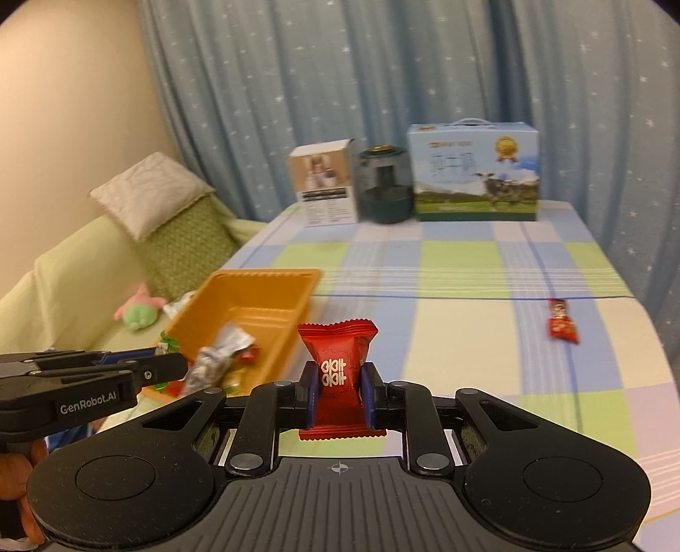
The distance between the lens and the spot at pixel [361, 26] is 0.68 m.
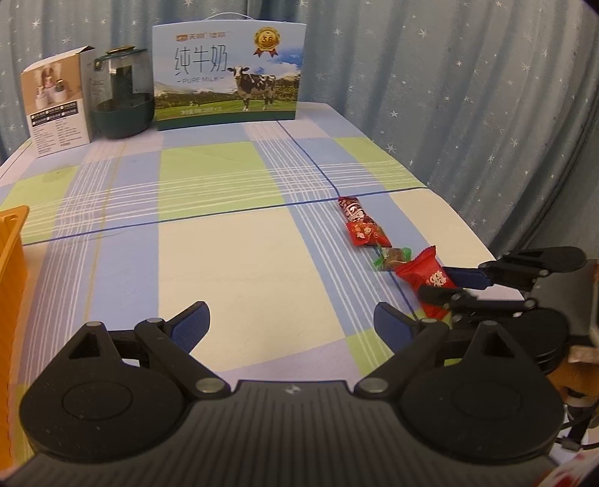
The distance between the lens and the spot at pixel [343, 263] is 0.27 m.
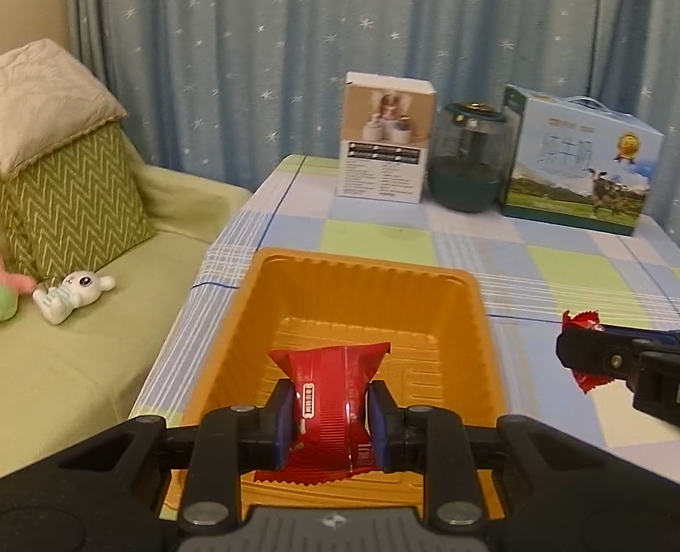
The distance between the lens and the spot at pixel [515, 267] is 0.55 m.
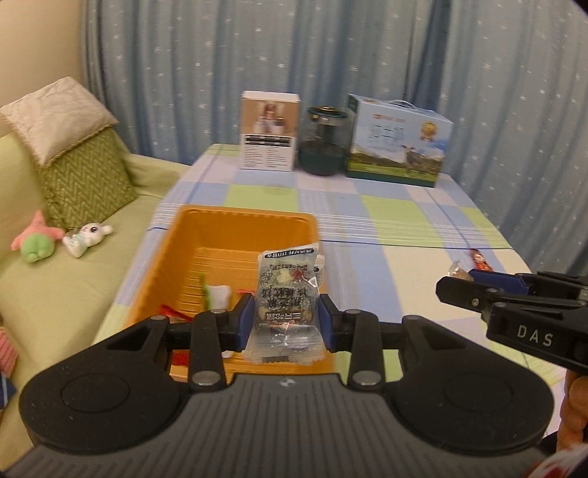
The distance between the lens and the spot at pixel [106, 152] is 0.95 m.
